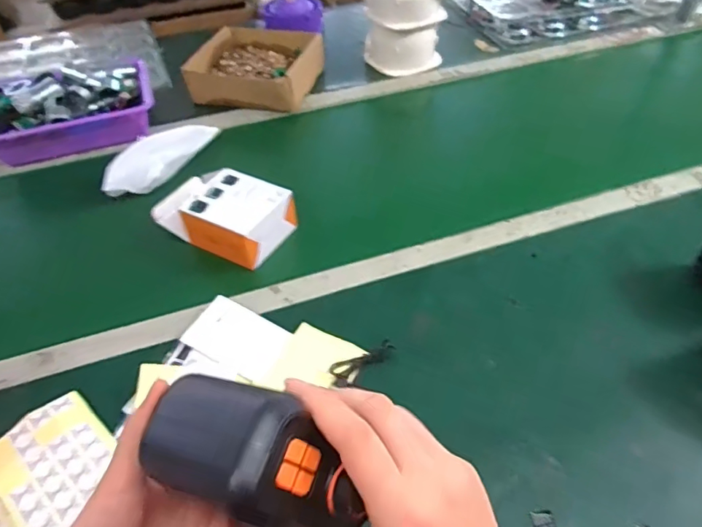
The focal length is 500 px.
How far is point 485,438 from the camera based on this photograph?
46.6cm

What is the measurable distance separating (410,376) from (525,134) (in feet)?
2.856

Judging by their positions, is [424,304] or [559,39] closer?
[424,304]

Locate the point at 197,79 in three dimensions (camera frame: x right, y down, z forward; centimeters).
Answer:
(-28.7, -34.4, 94.6)

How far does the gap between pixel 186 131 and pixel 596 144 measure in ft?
3.147

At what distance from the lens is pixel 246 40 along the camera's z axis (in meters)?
1.045

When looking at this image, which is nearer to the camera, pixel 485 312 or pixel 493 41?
pixel 485 312

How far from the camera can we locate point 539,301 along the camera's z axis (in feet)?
1.828

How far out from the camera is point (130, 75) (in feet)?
2.963

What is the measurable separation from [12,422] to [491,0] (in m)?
1.232

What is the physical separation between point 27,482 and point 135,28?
1058mm

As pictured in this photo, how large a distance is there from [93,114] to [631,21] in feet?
3.706

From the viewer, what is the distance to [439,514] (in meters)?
0.208

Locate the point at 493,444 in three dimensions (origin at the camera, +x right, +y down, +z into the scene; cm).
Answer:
(13.0, 16.6, 46.3)

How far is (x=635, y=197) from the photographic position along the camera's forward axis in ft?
2.362

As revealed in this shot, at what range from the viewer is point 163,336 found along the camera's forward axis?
57.8 cm

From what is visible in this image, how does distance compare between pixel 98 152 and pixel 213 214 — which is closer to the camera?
pixel 213 214

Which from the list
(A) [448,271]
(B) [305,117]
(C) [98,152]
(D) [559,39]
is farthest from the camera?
(D) [559,39]

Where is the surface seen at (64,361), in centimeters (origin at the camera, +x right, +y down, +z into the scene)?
(-32.0, 11.0, 56.2)

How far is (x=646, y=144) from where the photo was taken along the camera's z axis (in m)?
1.249

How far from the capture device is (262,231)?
0.643 m

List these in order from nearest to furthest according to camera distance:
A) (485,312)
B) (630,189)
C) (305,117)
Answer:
(485,312)
(630,189)
(305,117)

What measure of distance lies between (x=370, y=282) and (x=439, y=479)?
0.402m
